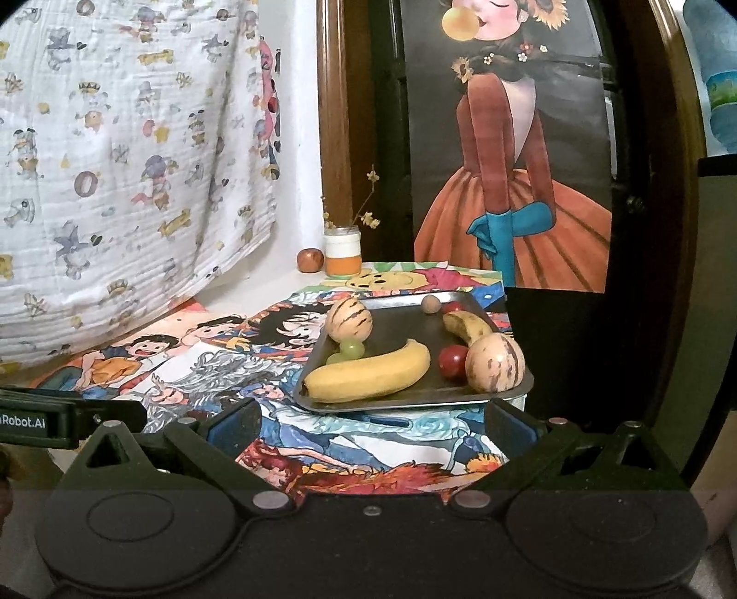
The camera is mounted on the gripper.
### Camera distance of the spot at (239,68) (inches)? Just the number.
20.9

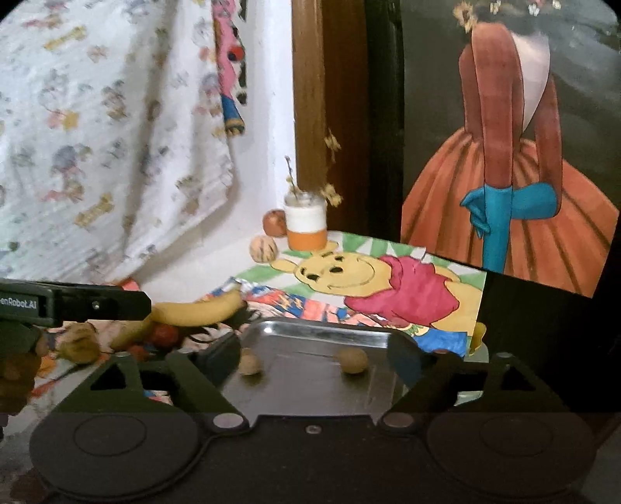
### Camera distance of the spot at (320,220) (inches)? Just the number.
21.7

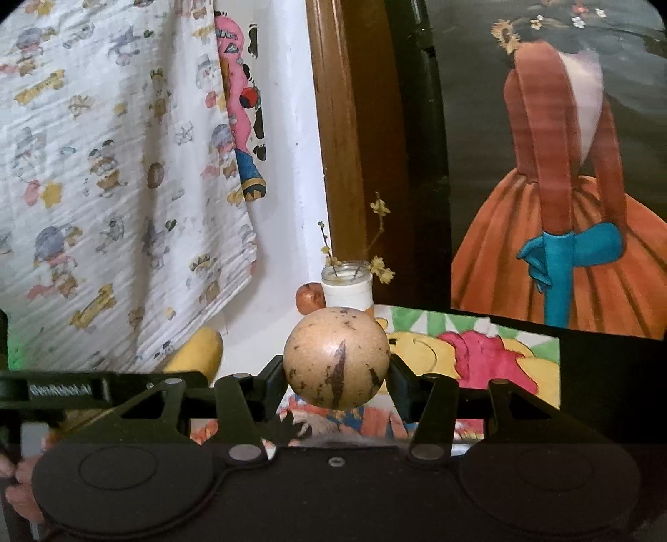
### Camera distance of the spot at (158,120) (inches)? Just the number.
13.0

